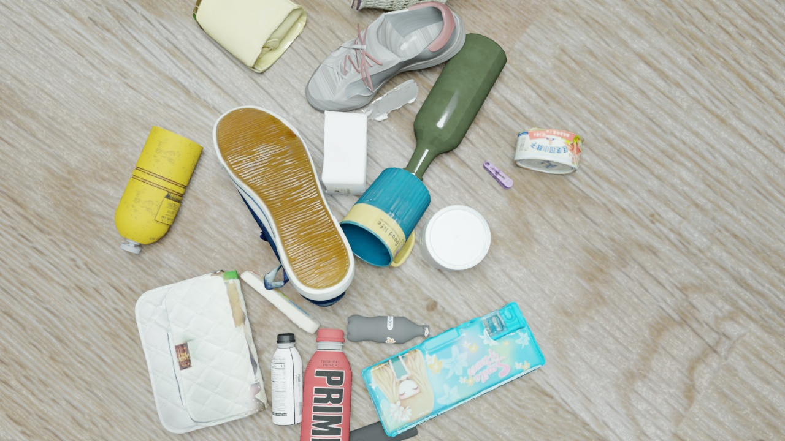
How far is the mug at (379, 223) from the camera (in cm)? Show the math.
Edge pixels: (419, 179), (359, 258)
True size ≈ 13.0 cm
Size in pixels = √((419 - 359)² + (258 - 179)²) = 99 px
Focal length ≈ 560 px
Depth = focal length · true size / size in pixels = 560 · 13.0 / 99 = 73.5 cm
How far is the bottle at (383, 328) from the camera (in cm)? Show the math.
Edge pixels: (346, 328), (429, 330)
True size ≈ 11.1 cm
Size in pixels = √((429 - 346)² + (330 - 328)²) = 83 px
Depth = focal length · true size / size in pixels = 560 · 11.1 / 83 = 74.9 cm
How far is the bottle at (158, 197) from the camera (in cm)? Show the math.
Edge pixels: (179, 135), (129, 251)
True size ≈ 16.9 cm
Size in pixels = √((179 - 129)² + (251 - 135)²) = 126 px
Depth = focal length · true size / size in pixels = 560 · 16.9 / 126 = 75.1 cm
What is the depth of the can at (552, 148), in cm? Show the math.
Edge pixels: (514, 150), (582, 150)
True size ≈ 8.9 cm
Size in pixels = 582 - 514 = 68 px
Depth = focal length · true size / size in pixels = 560 · 8.9 / 68 = 73.3 cm
